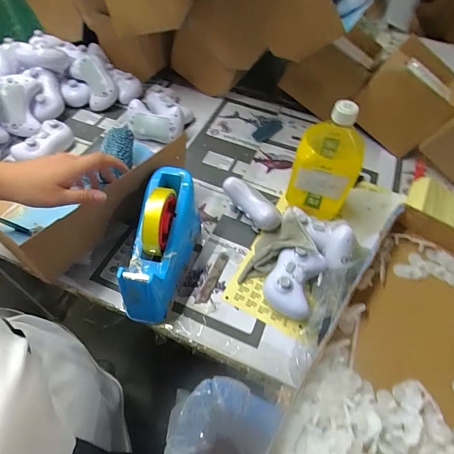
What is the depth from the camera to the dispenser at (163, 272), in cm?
45.2
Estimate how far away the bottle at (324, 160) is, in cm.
50.6
